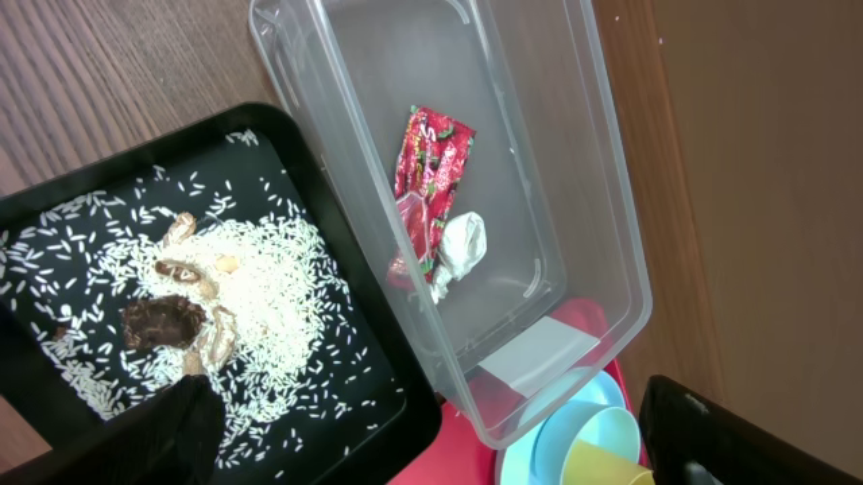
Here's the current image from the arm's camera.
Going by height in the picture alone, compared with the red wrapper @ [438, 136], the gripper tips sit lower.
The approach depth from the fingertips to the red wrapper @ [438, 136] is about 0.26 m.
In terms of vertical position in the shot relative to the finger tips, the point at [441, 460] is further down.
